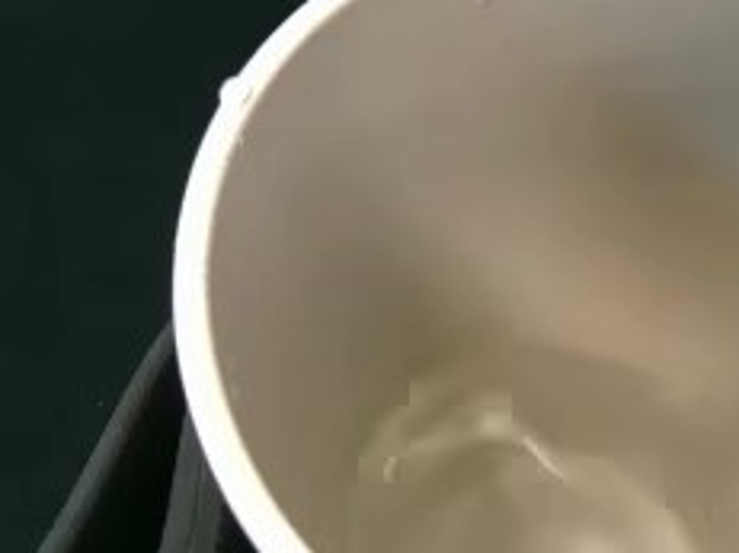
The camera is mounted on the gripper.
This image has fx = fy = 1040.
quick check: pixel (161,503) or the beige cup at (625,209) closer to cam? pixel (161,503)
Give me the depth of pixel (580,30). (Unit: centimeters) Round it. 11 cm
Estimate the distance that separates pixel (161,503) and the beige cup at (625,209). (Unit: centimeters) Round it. 6 cm
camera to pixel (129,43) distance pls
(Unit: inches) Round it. 14 in
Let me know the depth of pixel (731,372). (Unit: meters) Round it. 0.13 m
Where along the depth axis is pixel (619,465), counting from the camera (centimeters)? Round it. 14 cm
